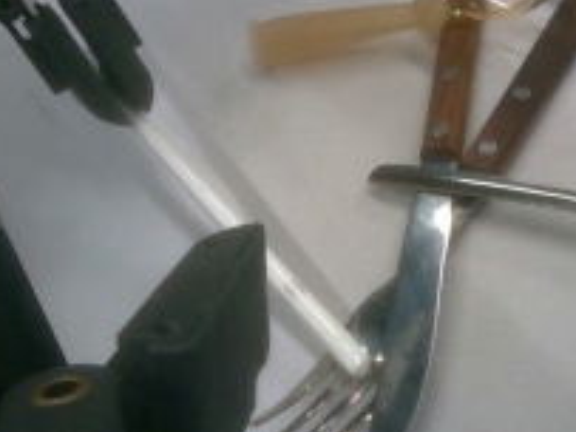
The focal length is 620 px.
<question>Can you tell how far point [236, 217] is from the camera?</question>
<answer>It's 223 mm away.</answer>
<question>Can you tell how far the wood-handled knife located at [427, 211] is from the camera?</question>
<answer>It's 191 mm away.</answer>
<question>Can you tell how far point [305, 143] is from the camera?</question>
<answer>It's 236 mm away.</answer>
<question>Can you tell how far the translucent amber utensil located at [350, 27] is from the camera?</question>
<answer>It's 243 mm away.</answer>
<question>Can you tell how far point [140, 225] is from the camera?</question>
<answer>It's 236 mm away.</answer>
